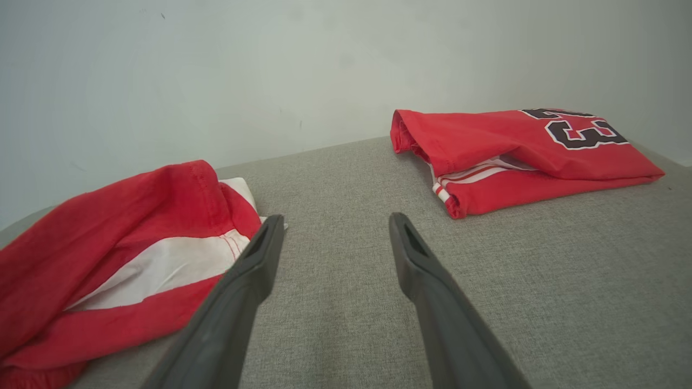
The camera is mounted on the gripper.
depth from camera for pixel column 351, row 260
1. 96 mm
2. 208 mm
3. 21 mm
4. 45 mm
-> 2.
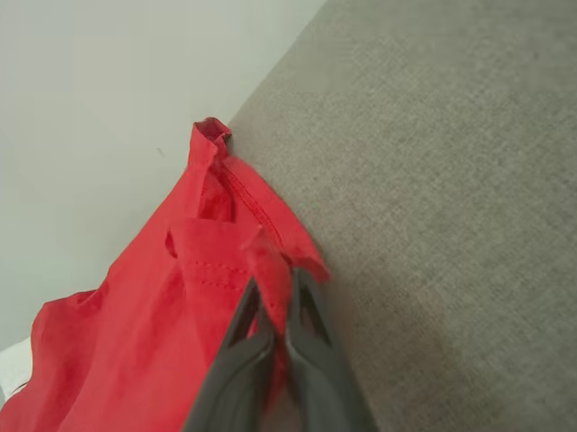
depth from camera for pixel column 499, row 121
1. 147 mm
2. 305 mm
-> 1.
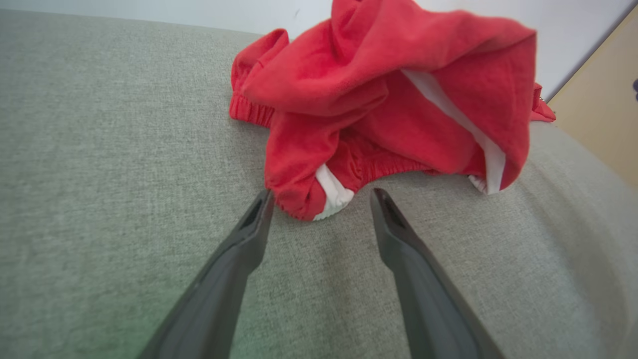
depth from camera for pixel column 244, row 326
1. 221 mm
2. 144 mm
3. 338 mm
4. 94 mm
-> 4.
